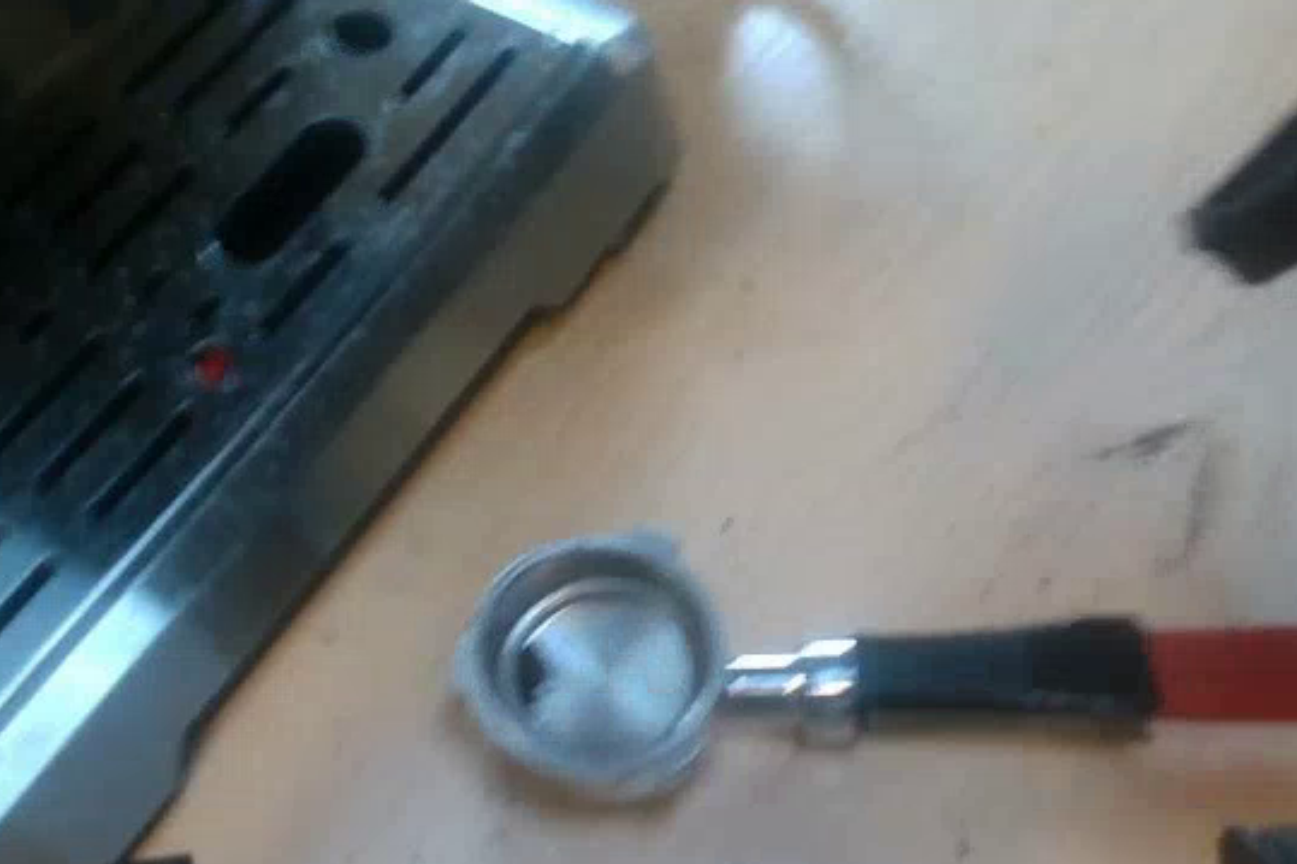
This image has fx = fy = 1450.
What's the real length of the dark handle seen at 1084,667, longest dimension? 2.6 inches.
Can you estimate how wide the dark handle seen at 1084,667 actually is? 0.8 inches.
Where along the depth axis is the dark handle seen at 1084,667, counting from the camera? 13.4 inches.
